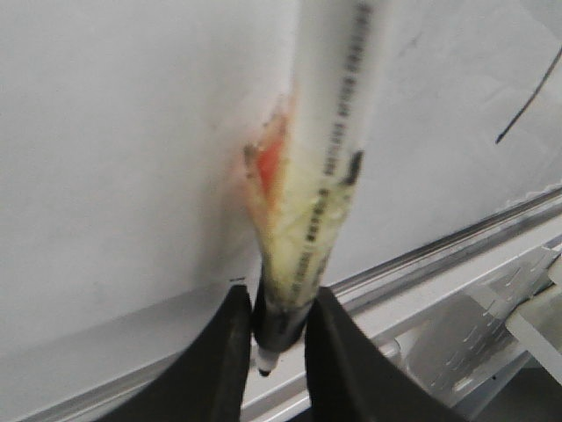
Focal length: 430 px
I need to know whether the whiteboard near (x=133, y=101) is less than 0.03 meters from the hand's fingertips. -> No.
